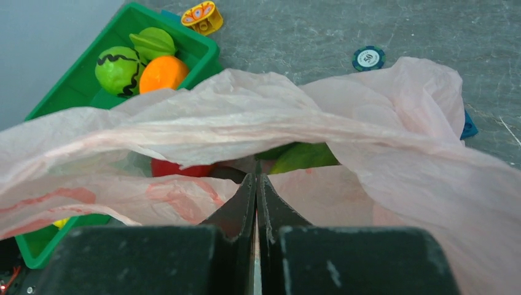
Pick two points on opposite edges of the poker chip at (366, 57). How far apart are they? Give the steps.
Real span ≈ 3.9 cm
Edges: (352, 60), (384, 55)
Apparent span = √((384 − 352)² + (60 − 55)²) = 32 px
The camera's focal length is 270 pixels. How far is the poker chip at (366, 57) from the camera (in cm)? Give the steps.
Depth = focal length × real span / apparent span = 270 × 3.9 / 32 = 32.9 cm
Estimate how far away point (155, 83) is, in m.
0.374
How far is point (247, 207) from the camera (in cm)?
9.4
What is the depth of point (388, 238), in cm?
3.3
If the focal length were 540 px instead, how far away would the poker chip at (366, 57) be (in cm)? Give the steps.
Depth = focal length × real span / apparent span = 540 × 3.9 / 32 = 65.8 cm
